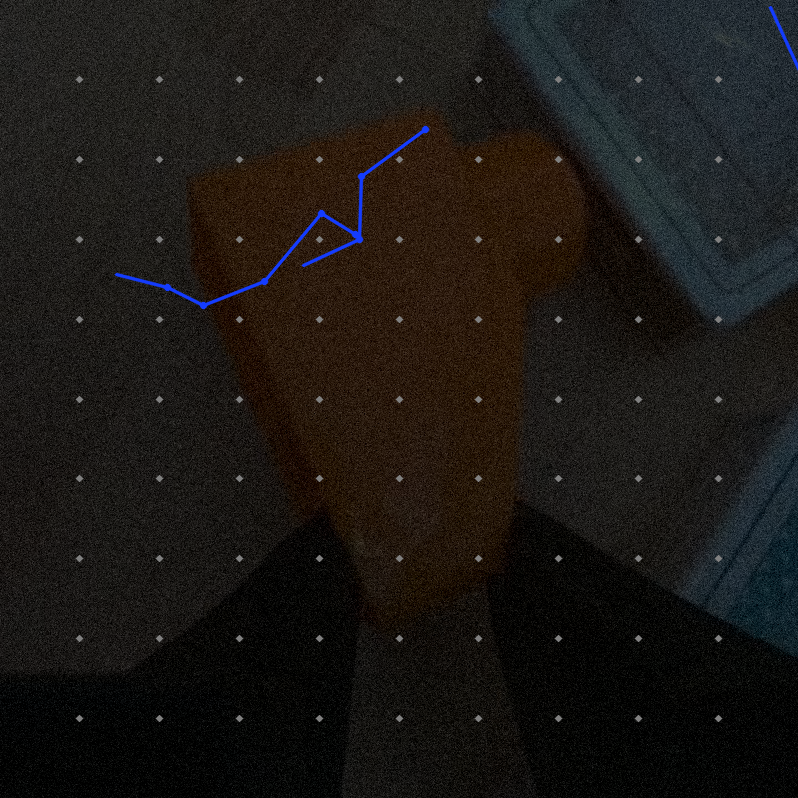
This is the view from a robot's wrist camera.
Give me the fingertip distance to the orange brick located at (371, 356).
3.0 cm.
